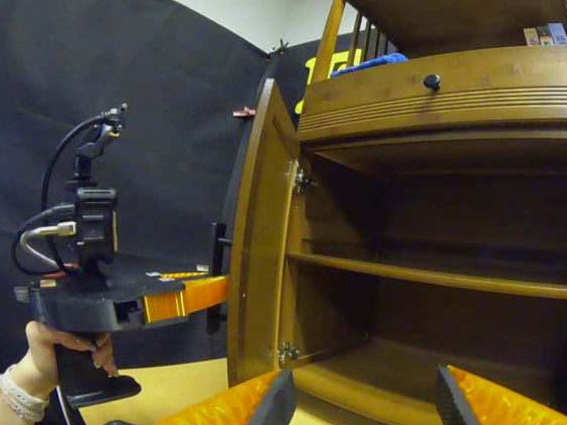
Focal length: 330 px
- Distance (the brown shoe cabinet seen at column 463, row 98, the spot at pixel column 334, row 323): 561 millimetres.
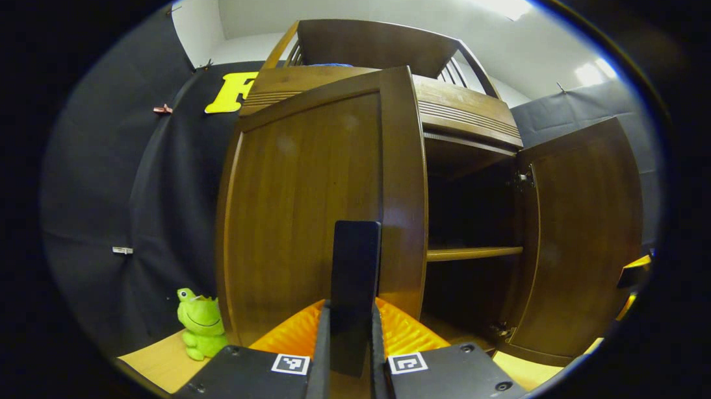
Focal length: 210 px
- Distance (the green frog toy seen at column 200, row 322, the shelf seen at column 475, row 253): 557 millimetres.
